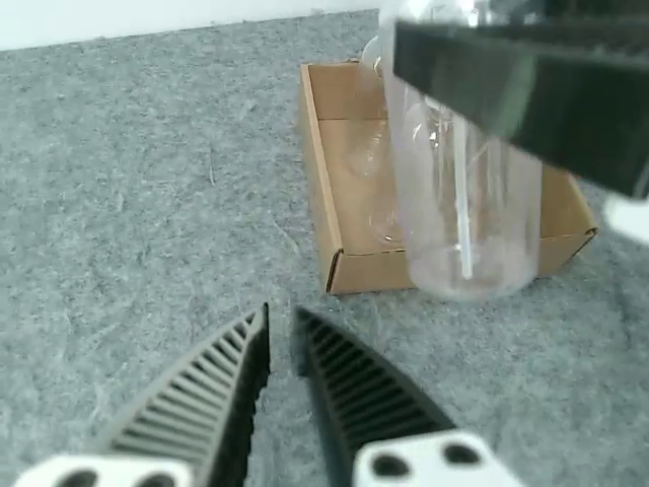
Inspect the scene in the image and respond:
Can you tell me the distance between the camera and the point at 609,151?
0.068 m

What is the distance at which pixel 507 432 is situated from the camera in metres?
0.248

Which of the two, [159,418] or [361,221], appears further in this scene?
[361,221]

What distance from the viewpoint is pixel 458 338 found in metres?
0.273

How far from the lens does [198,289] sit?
0.911ft

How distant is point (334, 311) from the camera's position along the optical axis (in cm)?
27.6

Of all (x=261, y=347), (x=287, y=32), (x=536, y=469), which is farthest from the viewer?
(x=287, y=32)

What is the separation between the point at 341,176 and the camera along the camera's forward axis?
335 mm

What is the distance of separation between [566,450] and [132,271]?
0.874 ft

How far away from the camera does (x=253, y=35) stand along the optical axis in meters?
0.422

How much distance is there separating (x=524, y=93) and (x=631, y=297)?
0.285 metres

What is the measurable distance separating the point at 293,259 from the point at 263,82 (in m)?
0.176

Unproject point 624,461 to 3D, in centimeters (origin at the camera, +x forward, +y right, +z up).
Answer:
(24.4, 16.2, -11.6)

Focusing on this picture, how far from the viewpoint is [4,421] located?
0.757ft

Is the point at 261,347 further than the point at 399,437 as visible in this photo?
Yes

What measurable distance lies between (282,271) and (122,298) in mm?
96

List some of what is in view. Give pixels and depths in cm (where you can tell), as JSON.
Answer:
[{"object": "held bottle", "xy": [466, 203]}, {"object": "box", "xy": [370, 268], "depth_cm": 25.4}]

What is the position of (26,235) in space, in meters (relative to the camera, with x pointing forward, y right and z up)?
(0.290, -0.187, 0.006)
